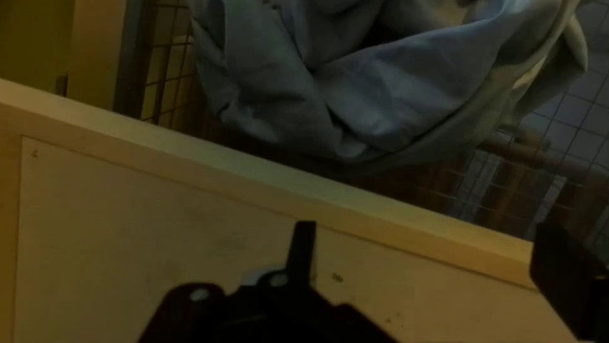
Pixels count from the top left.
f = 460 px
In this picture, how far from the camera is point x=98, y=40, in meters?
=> Somewhere near 0.369 m.
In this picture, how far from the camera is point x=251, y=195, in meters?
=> Somewhere near 0.259 m.
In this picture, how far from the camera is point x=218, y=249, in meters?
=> Somewhere near 0.274 m.
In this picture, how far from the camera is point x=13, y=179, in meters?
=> Somewhere near 0.271 m.
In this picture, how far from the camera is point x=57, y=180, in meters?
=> Somewhere near 0.268 m.
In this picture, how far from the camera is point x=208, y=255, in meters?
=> Somewhere near 0.276 m.
